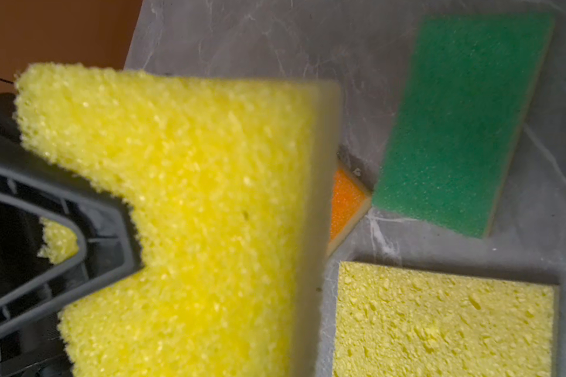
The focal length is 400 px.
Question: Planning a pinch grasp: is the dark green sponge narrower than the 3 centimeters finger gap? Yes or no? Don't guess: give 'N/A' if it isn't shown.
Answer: no

